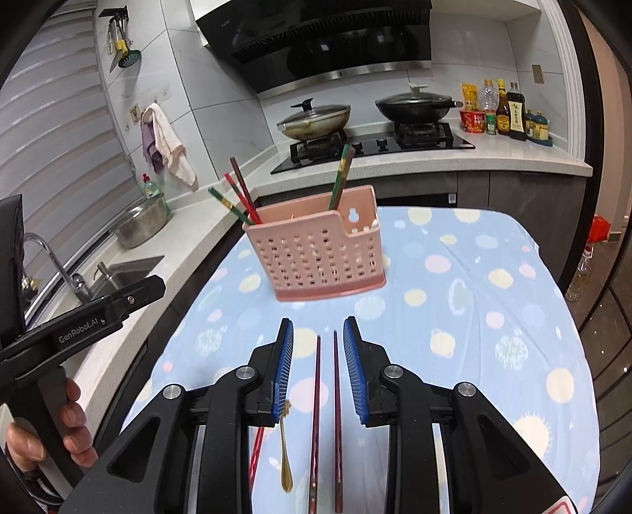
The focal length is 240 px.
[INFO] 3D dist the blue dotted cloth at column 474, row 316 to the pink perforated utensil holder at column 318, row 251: 9 inches.
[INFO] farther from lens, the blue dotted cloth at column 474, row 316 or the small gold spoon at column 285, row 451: The blue dotted cloth.
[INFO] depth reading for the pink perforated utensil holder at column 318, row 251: 13 inches.
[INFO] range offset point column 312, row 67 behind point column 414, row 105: 7 inches.
